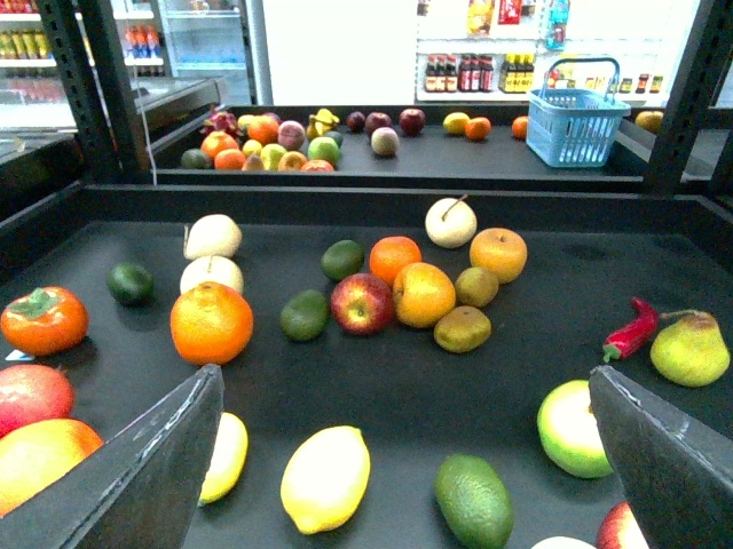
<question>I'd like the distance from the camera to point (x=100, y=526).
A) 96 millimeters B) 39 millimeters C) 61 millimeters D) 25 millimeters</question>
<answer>C</answer>
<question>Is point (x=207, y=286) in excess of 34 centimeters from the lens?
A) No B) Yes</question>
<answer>B</answer>
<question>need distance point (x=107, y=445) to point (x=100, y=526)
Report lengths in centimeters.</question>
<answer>1.4 centimeters</answer>
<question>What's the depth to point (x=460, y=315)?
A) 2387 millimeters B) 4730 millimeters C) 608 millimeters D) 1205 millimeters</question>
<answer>C</answer>
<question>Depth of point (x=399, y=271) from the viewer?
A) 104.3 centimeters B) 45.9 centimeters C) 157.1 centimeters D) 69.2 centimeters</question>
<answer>D</answer>
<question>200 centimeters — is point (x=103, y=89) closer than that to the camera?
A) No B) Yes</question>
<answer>B</answer>
